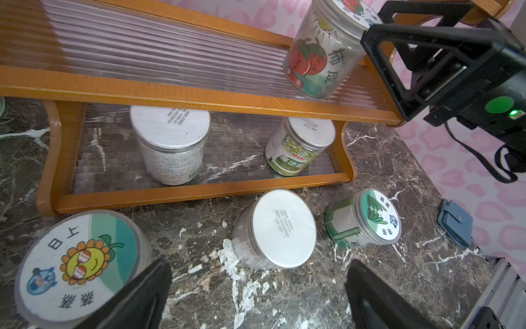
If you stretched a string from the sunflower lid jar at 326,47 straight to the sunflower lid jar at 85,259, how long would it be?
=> 29.3cm
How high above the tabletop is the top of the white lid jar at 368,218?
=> 8.5cm
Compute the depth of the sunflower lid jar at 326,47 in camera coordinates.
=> 19.6cm
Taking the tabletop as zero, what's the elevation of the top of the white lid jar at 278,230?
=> 9.9cm
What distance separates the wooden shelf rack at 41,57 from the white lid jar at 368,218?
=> 39.6cm
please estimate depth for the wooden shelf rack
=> 13.9cm
